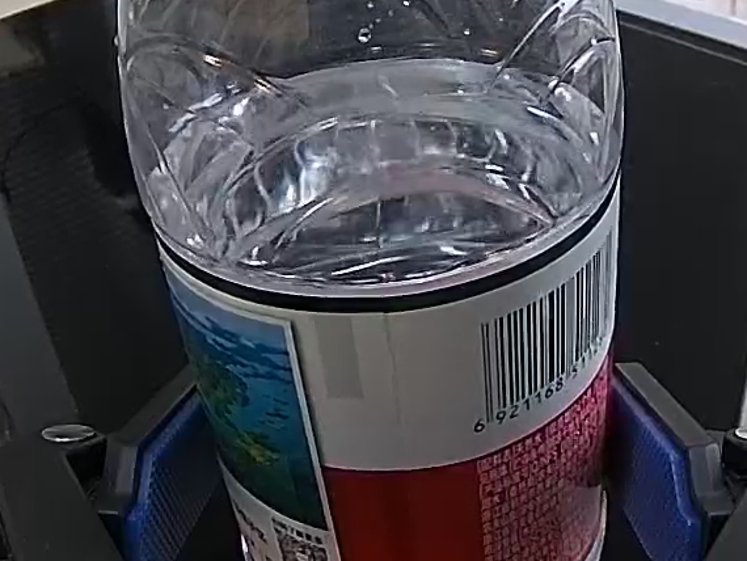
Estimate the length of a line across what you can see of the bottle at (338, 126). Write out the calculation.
True size: about 5.8 cm
Edge pixels: (135, 171), (620, 65)
Apparent size = sqrt((620 - 135)^2 + (171 - 65)^2) = 496 px
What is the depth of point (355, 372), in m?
0.106
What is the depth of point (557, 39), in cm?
10.7
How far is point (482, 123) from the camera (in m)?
0.104
